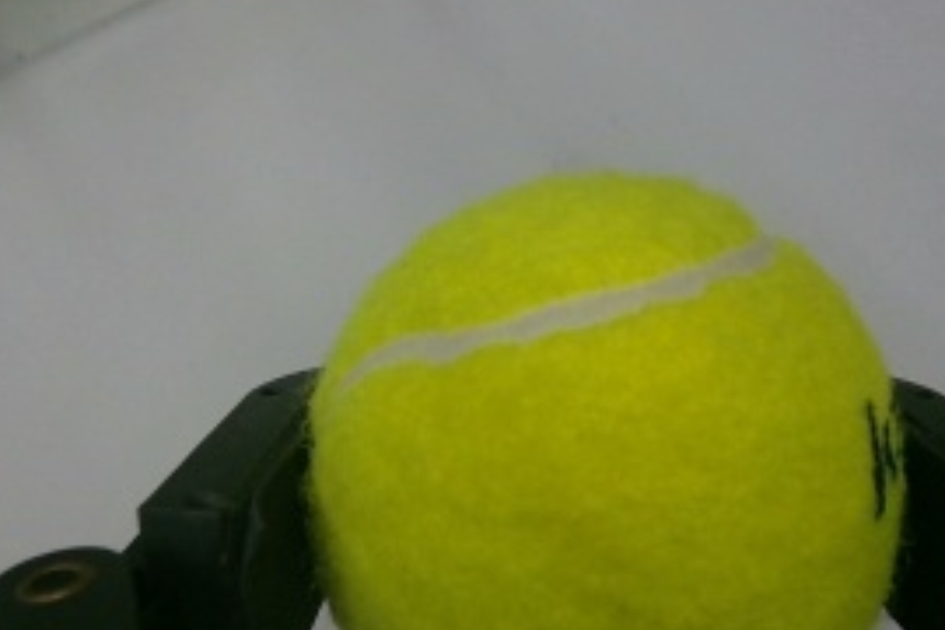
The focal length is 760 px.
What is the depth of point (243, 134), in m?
0.198
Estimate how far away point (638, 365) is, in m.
0.065
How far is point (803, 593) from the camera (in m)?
0.067
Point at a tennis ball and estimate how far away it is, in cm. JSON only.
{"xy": [610, 488], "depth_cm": 6.3}
